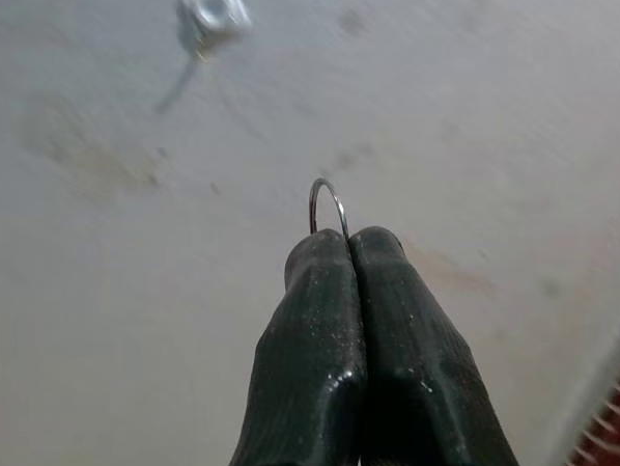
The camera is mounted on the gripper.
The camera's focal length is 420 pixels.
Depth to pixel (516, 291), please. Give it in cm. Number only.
41.1
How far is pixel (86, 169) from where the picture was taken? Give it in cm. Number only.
36.2
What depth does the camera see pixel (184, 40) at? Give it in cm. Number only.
33.5
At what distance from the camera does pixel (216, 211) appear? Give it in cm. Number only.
37.2
